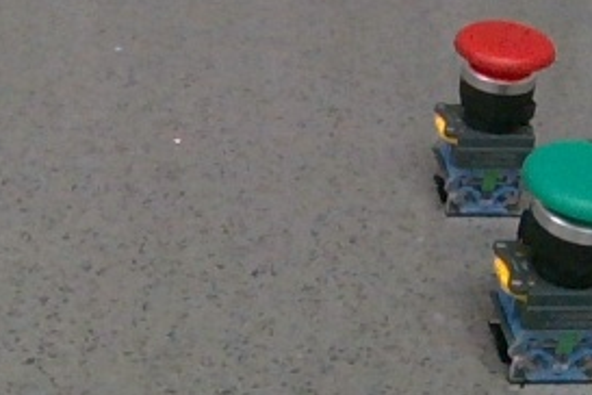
Suppose the green-capped button at (x=590, y=183) and a cup placed at the exact middle of the image trade positions. Which way does the green-capped button at (x=590, y=183) travel, right or left?
left
Suppose a haze effect is added that grows stronger toward the top of the picture; which of the red-capped button at (x=497, y=48) or the green-capped button at (x=590, y=183) looks hazier?
the red-capped button
